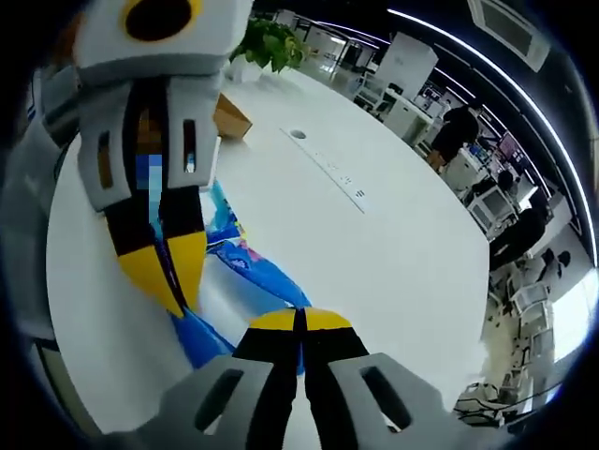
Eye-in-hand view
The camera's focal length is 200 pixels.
Input: What distance separates the brown cardboard shoe box seen at 232,117 from the camera?
(1) 295 mm (2) 533 mm
Output: 1
Input: Less than 200 mm from the camera: is that where the table seen at 403,244 is?
(1) No (2) Yes
Output: 1
Input: camera to the spot at pixel 383,221 distance pls
(1) 240 mm (2) 362 mm
Output: 2
Input: Which sits closer to the camera, the spot at pixel 435,299 or the spot at pixel 289,290, in this frame?
(1) the spot at pixel 289,290 (2) the spot at pixel 435,299
Output: 1
Input: The brown cardboard shoe box seen at 232,117 is how far from the spot at pixel 435,299?
(1) 331 mm (2) 219 mm (3) 500 mm (4) 145 mm
Output: 3
Input: Which has the lower depth value, the spot at pixel 389,176 or the spot at pixel 336,117?
(1) the spot at pixel 389,176 (2) the spot at pixel 336,117
Output: 1
Input: How far is the table seen at 403,244 from the spot at pixel 177,352?
(1) 399 mm (2) 809 mm
Output: 1
